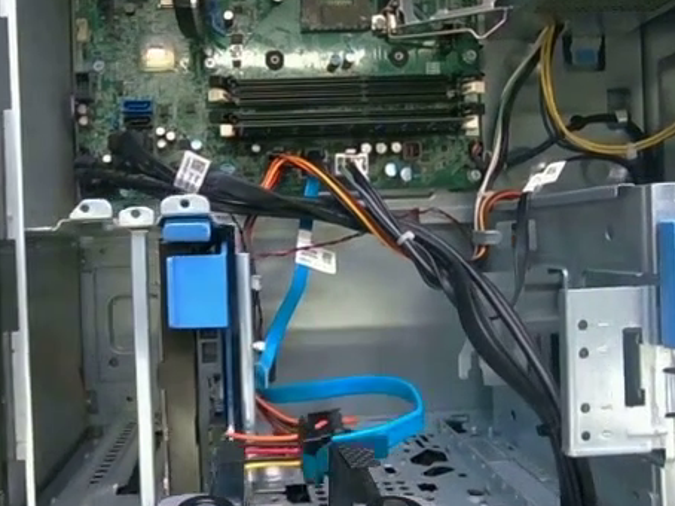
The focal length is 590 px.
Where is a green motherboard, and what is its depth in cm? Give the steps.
Pixel: (283, 66)
Edges: (75, 34), (469, 34)
Apparent span = 469 − 75 = 394 px
Physical span ≈ 23.6 cm
Depth = focal length × physical span ÷ apparent span = 590 × 23.6 ÷ 394 = 35.3 cm
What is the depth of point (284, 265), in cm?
36.2
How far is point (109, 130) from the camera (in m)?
0.35
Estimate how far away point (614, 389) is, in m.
0.21
